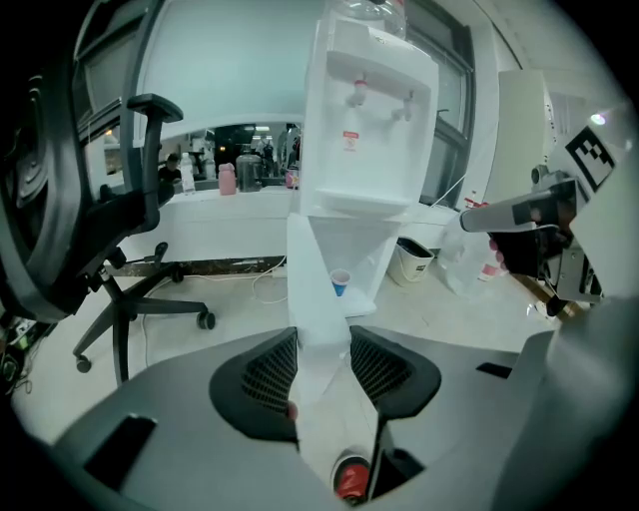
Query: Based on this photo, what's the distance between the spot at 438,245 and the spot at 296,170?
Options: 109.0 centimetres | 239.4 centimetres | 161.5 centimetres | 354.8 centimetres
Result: 109.0 centimetres
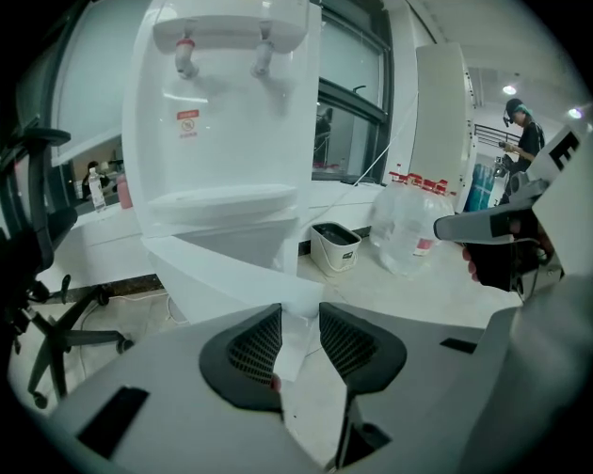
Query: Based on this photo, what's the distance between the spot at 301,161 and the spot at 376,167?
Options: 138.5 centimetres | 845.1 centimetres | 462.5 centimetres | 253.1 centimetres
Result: 138.5 centimetres
